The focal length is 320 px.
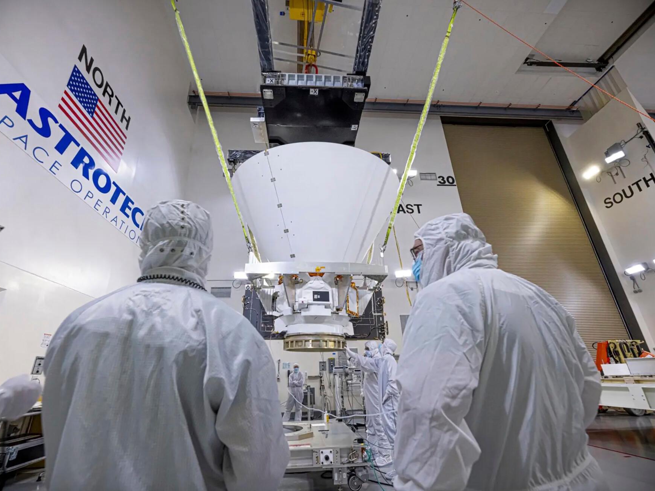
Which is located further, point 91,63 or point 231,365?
point 91,63

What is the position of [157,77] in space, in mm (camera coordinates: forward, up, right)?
(5185, 2725, -2759)

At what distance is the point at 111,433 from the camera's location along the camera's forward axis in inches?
27.6

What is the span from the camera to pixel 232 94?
6.98m

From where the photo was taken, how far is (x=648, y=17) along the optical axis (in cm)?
608

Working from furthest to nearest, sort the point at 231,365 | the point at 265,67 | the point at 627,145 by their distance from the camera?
the point at 627,145, the point at 265,67, the point at 231,365

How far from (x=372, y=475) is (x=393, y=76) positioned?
693cm

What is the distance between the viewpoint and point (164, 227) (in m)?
1.00

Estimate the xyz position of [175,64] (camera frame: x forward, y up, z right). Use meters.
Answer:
(5.92, 3.35, -2.81)

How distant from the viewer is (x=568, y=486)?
2.80ft

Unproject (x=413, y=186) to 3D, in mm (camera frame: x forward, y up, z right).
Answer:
(6950, 1276, 1837)

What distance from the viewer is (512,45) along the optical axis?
637 centimetres

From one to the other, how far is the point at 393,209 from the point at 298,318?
1287 millimetres

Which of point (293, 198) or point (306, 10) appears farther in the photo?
point (306, 10)

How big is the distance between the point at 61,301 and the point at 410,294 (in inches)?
201

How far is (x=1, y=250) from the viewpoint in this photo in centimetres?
240

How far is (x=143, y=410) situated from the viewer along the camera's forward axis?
2.39 ft

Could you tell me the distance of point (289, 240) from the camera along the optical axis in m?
2.55

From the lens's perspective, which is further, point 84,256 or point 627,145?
point 627,145

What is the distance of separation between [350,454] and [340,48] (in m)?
6.49

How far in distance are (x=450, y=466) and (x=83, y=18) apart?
5.01 meters

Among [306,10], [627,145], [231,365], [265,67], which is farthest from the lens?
[627,145]

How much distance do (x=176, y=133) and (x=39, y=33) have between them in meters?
3.07
